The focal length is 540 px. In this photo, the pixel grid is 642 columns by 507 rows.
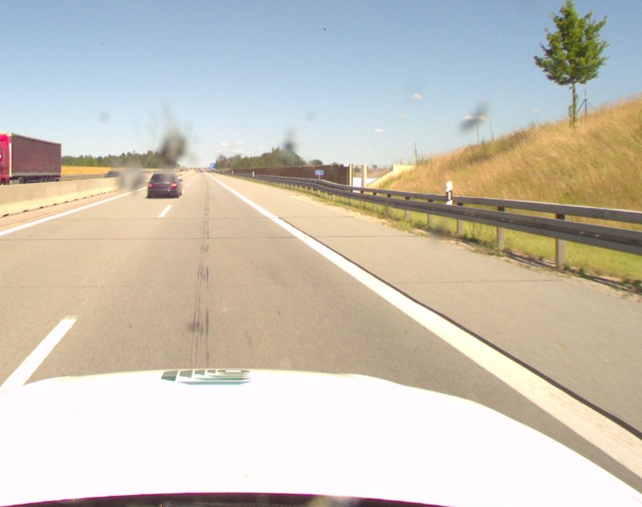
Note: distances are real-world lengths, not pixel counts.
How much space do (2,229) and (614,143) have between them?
1882 cm

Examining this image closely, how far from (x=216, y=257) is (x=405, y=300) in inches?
145

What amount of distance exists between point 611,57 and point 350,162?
44.2 ft

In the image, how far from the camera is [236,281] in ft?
23.8

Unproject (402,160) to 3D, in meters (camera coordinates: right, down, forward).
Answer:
(4.82, -5.98, 36.01)

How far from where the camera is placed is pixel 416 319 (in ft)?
19.3

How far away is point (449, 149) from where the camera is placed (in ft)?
110

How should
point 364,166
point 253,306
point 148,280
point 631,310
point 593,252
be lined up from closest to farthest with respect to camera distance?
point 253,306, point 631,310, point 148,280, point 593,252, point 364,166

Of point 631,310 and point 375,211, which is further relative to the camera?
point 375,211

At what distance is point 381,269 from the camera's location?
854 cm

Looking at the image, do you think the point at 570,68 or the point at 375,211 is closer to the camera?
the point at 375,211

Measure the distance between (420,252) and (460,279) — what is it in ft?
7.50

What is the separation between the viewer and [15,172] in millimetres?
33155

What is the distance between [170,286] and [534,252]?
715cm

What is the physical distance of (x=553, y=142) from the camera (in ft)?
74.8

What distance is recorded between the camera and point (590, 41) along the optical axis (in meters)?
22.9

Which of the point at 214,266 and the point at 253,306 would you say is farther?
the point at 214,266

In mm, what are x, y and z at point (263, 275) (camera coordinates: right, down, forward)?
(-883, 295, 7830)

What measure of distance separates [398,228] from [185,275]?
7754 millimetres

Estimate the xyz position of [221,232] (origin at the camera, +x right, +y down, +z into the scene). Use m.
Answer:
(-2.45, -0.48, 12.78)

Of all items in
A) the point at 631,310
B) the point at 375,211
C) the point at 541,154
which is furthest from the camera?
the point at 541,154

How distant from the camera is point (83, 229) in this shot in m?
12.8

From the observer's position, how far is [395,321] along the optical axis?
5.83 m
